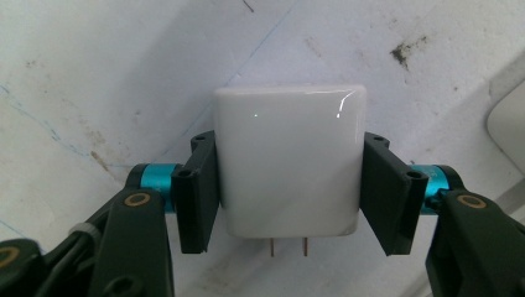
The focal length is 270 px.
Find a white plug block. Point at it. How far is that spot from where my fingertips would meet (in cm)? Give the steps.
Where the fingertips would meet: pixel (286, 153), depth ~ 11.2 cm
White plug block: pixel (290, 129), depth ~ 7.5 cm
Forward = object depth - fingertip depth = 7.5 - 11.2 = -3.7 cm
Right of the fingertips ~ -0.2 cm
Down from the fingertips ~ -0.7 cm
Distance = sqrt(forward**2 + right**2 + down**2) = sqrt((-3.7)**2 + (-0.2)**2 + (-0.7)**2) = 3.8 cm
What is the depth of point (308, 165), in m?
0.08
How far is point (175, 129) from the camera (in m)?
0.11
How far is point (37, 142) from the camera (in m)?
0.11
